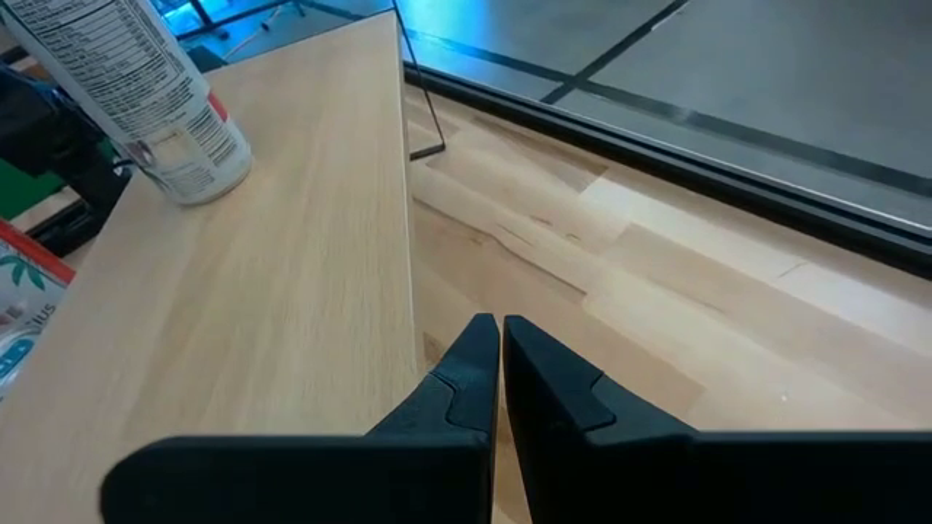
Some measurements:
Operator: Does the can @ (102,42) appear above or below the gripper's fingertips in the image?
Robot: Above.
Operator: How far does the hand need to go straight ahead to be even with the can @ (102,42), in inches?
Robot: 5.0 in.
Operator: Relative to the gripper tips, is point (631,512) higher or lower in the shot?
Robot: Lower.
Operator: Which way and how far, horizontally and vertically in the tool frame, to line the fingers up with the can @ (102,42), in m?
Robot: Left: 0.168 m and up: 0.071 m.
